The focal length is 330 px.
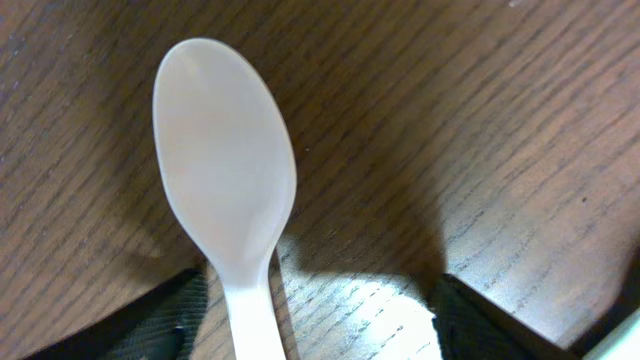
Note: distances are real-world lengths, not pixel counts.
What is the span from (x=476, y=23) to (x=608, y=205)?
62 millimetres

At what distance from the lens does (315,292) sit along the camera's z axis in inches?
3.86

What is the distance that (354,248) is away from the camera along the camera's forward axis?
0.094 m

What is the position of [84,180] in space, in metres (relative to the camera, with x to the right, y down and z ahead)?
(-0.065, 0.001, 0.090)

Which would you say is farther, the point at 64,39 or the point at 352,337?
the point at 352,337

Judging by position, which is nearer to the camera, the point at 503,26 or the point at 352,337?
the point at 503,26

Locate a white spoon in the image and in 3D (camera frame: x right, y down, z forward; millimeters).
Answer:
[225, 190], at (-25, 3, 87)

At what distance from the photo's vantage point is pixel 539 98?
8.1 cm

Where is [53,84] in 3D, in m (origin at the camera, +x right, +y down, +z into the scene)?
(-0.068, -0.024, 0.083)

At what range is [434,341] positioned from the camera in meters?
0.102

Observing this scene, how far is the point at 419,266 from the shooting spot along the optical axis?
9.5 cm

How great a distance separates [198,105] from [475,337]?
0.086 m

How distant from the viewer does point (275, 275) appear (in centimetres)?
9.7

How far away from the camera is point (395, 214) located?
9.0 centimetres

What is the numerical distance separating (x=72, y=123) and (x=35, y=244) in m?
0.041

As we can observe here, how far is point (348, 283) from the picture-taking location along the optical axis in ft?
0.318

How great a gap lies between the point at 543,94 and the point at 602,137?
0.020 meters
